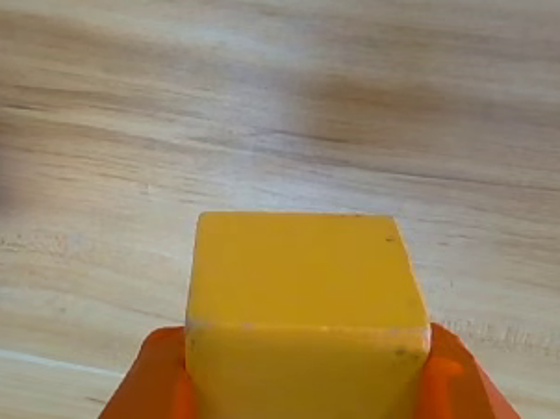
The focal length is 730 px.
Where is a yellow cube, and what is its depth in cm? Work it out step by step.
Position in the image: (306, 325)
Edge pixels: (186, 355), (427, 355)
Apparent size = 427 - 186 = 241 px
True size ≈ 4.1 cm
Distance = focal length * true size / apparent size = 730 * 4.1 / 241 = 12.4 cm
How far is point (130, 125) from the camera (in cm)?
23.7
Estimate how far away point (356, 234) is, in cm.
14.6
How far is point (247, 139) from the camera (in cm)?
23.4
